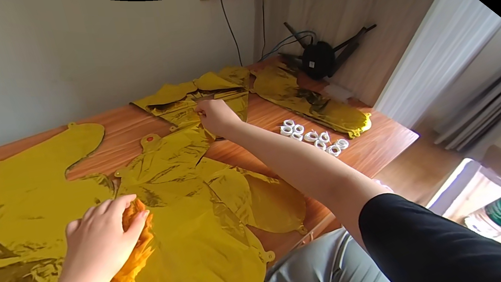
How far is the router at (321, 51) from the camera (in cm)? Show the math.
Opposite edges: (283, 23), (376, 26)
True size ≈ 30.5 cm
Apparent size = √((376 − 283)² + (26 − 23)²) = 93 px
Focal length ≈ 210 px
Depth = focal length × true size / apparent size = 210 × 30.5 / 93 = 68.9 cm
